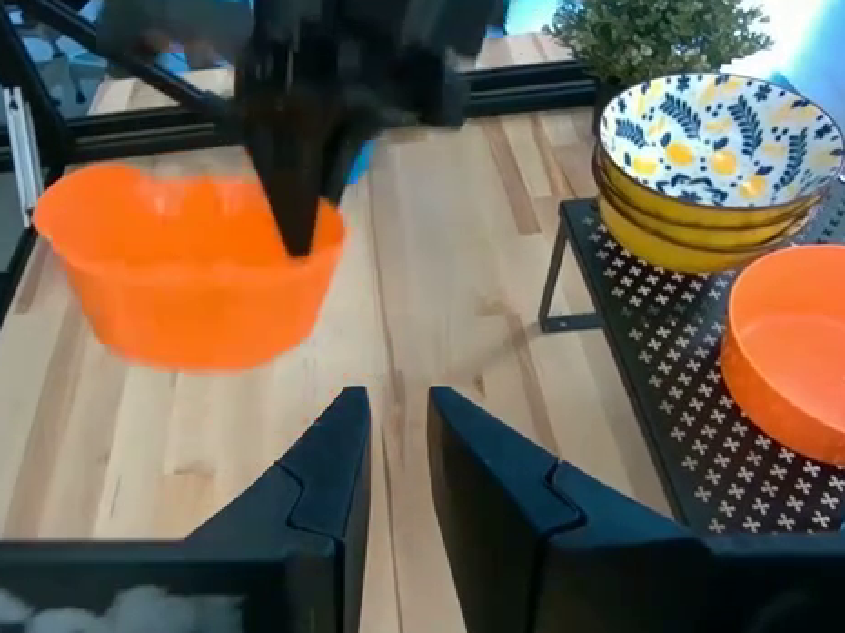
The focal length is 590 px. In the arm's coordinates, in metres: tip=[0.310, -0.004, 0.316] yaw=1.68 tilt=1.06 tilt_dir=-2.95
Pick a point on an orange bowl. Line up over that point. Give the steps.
Orange bowl: at (833, 339)
Spot straight below the gripper: below the image
Offset right in the image ≈ 0.227 m
Offset up in the image ≈ 0.143 m
Image right, in the arm's axes = (cos(yaw), sin(yaw)) = (cos(1.68), sin(1.68)) = (-0.109, 0.994)
Image up, in the arm's axes = (-sin(yaw), cos(yaw)) = (-0.994, -0.109)
Move = offset right · image right + offset up · image up = 0.227 · (-0.109, 0.994) + 0.143 · (-0.994, -0.109) = (-0.167, 0.210) m
New position = tip + move = (0.310, -0.004) + (-0.167, 0.210) = (0.143, 0.206) m
Distance to move = √((-0.167)² + 0.210²) = 0.268 m
Lined up to begin with (within 0.02 m)? 0.268 ≥ 0.02, so no
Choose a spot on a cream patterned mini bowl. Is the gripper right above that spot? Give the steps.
Cream patterned mini bowl: at (718, 142)
Spot straight below the gripper: below the image
Offset right in the image ≈ 0.195 m
Offset up in the image ≈ 0.260 m
Image right, in the arm's axes = (cos(yaw), sin(yaw)) = (cos(1.68), sin(1.68)) = (-0.109, 0.994)
Image up, in the arm's axes = (-sin(yaw), cos(yaw)) = (-0.994, -0.109)
Move = offset right · image right + offset up · image up = 0.195 · (-0.109, 0.994) + 0.260 · (-0.994, -0.109) = (-0.280, 0.165) m
New position = tip + move = (0.310, -0.004) + (-0.280, 0.165) = (0.030, 0.161) m
Distance to move = √((-0.280)² + 0.165²) = 0.325 m
Lined up (within 0.02 m)? 0.325 ≥ 0.02, so no
